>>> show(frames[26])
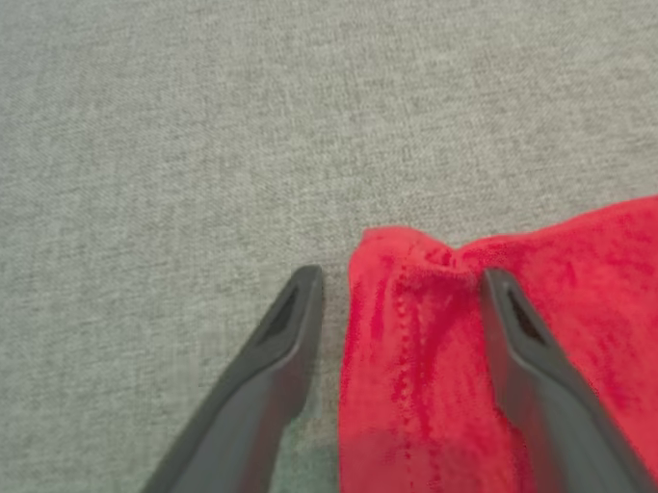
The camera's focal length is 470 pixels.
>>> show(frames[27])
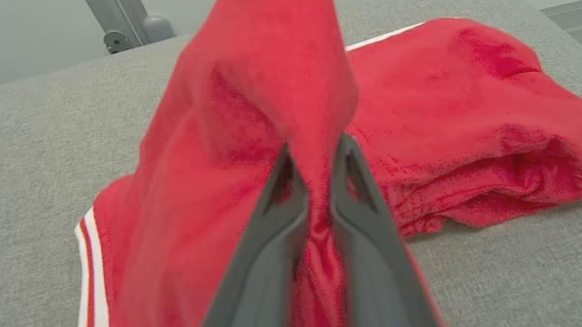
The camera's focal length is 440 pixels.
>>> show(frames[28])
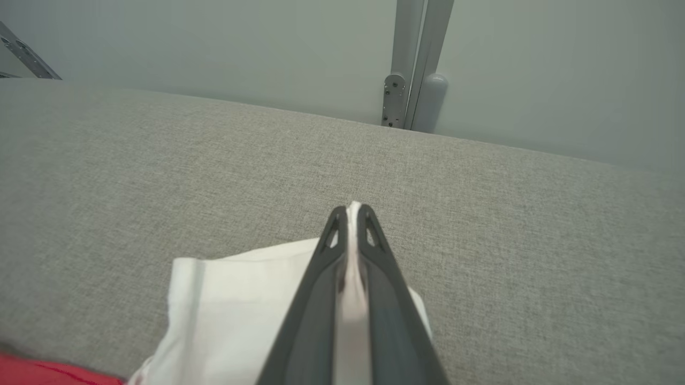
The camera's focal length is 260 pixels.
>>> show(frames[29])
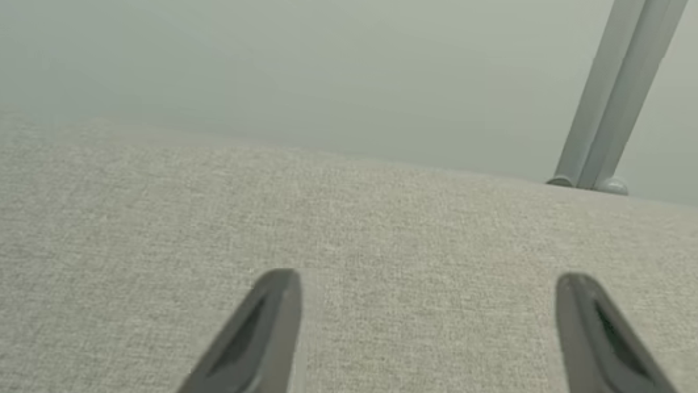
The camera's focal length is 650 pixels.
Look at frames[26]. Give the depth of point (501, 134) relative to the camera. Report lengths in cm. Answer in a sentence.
In camera coordinates, point (501, 134) has a depth of 11.5 cm.

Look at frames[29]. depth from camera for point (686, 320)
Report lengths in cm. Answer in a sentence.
Point (686, 320) sits 28.0 cm from the camera.

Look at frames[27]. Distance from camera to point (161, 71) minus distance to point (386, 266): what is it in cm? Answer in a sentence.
Relative to the camera, point (161, 71) is deeper than point (386, 266) by 30.7 cm.

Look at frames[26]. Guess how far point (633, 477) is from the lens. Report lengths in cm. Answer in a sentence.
Seen from the camera, point (633, 477) lies at a depth of 5.5 cm.

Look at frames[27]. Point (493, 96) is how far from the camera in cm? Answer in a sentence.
Point (493, 96) has a depth from the camera of 24.8 cm.

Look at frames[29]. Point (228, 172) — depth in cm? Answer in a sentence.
From where the picture was taken, point (228, 172) is about 35.7 cm away.

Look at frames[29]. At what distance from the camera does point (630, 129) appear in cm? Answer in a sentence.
Along the camera's viewing axis, point (630, 129) is 70.0 cm out.

